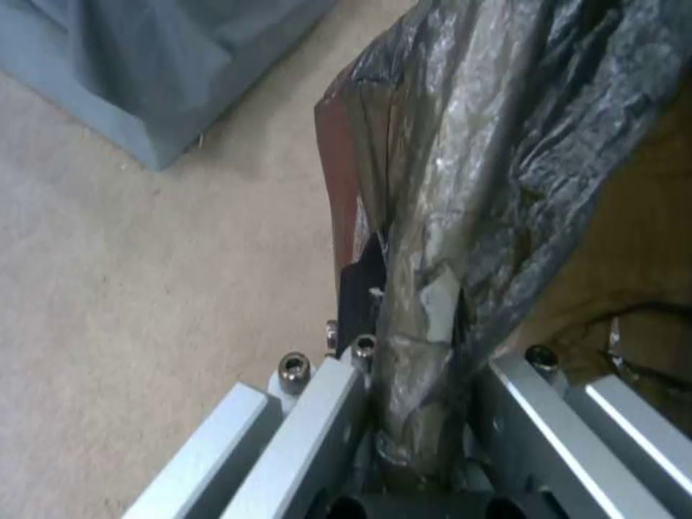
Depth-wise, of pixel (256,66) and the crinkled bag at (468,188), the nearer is the crinkled bag at (468,188).
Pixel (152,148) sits 20.9 inches from the camera.
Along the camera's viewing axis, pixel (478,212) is 3.2 inches out.
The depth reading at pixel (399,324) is 3.5 inches.
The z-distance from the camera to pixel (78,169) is 21.7 inches.
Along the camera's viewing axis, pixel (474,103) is 3.2 inches out.
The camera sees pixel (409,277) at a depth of 3.4 inches.
